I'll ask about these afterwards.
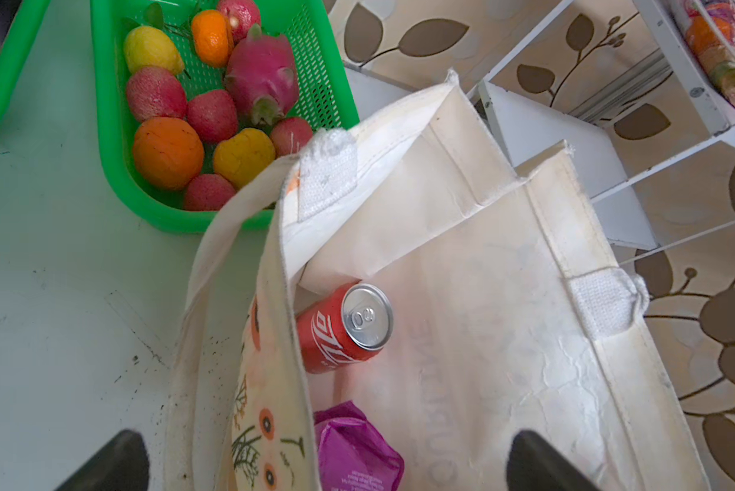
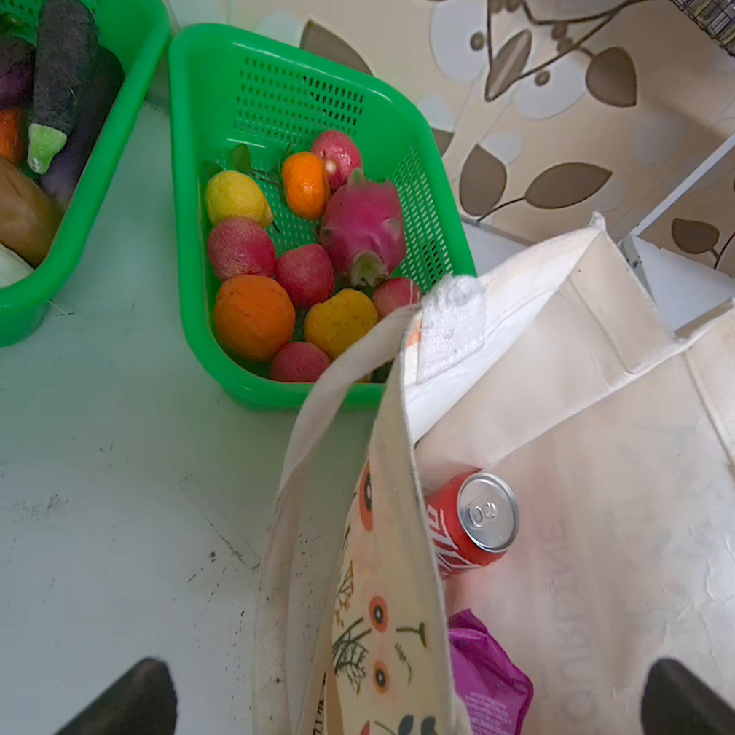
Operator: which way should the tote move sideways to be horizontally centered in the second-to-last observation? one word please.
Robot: Left.
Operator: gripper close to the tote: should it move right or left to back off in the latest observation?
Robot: Left.
